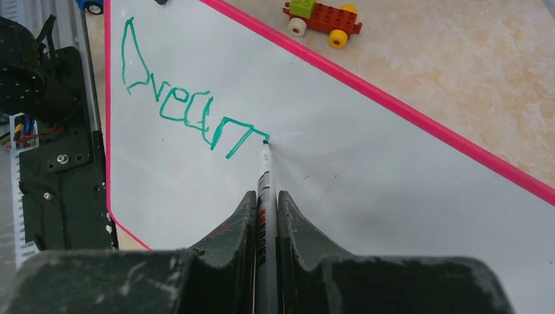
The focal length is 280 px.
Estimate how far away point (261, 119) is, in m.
0.188
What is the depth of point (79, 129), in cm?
40.5
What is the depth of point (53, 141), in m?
0.401
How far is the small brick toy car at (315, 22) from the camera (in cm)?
41.2
